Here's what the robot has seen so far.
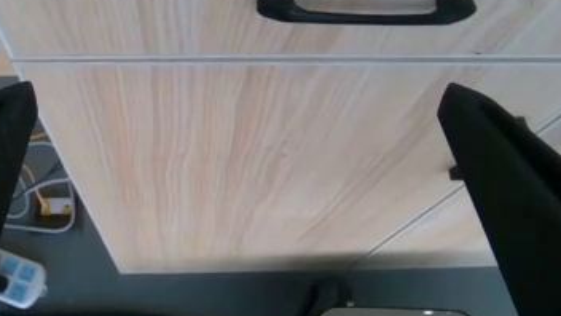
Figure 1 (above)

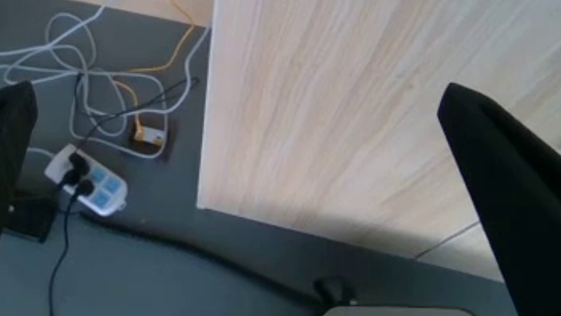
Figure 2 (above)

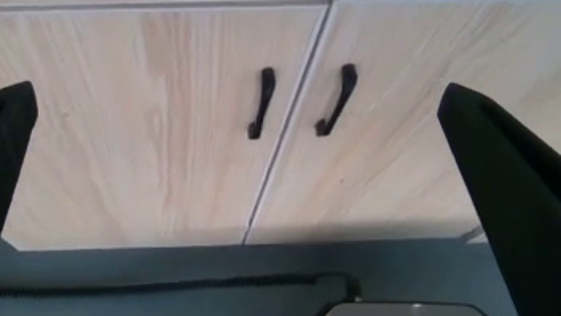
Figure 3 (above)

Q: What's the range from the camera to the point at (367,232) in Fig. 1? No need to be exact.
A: 82 cm
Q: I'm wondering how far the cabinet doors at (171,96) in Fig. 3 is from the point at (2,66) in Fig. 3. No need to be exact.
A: 15 cm
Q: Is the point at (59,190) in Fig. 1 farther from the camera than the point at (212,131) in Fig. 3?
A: Yes
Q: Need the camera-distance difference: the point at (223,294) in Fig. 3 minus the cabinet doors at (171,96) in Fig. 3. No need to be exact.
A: 54 cm
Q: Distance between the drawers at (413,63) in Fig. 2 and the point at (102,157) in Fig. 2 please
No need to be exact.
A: 71 cm
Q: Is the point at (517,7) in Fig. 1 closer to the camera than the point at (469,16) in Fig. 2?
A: Yes
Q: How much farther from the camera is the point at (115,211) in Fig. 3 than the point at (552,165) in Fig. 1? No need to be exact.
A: 68 cm
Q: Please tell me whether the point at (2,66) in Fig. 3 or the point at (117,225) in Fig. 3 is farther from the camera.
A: The point at (117,225) in Fig. 3
